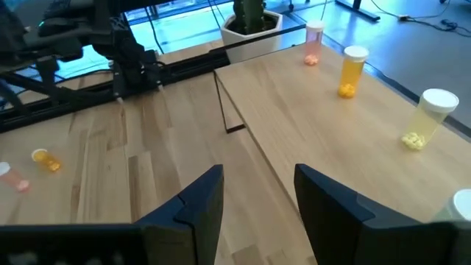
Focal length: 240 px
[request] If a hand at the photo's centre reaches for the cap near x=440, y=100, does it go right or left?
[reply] Right.
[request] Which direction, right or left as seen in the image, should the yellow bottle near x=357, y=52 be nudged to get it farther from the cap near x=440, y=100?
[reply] Left.
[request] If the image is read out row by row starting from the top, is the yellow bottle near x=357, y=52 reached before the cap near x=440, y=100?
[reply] Yes.
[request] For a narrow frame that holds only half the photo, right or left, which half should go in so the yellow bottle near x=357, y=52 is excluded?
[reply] Left.
